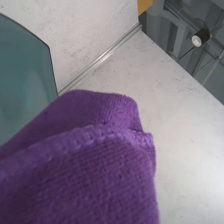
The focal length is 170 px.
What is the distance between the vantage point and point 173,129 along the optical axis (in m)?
0.804

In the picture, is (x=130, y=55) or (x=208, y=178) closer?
(x=208, y=178)

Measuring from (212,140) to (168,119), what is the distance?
192 millimetres

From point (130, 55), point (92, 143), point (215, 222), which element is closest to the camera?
point (92, 143)

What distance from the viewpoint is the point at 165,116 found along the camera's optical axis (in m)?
0.820

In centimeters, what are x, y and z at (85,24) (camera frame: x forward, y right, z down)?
(74.3, -11.6, -36.3)

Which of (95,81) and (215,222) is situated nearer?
(215,222)

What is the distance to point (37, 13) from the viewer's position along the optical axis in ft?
1.951

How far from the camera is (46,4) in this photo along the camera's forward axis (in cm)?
59.0

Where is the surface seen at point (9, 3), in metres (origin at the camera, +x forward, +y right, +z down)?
(0.526, -0.332, -0.328)

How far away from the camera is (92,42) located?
842mm

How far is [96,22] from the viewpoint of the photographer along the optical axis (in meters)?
0.769

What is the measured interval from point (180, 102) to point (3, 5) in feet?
2.542

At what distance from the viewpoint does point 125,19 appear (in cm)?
85.5

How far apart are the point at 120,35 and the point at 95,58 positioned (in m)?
0.175

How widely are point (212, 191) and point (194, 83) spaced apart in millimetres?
435

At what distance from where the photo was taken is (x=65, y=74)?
89.6cm
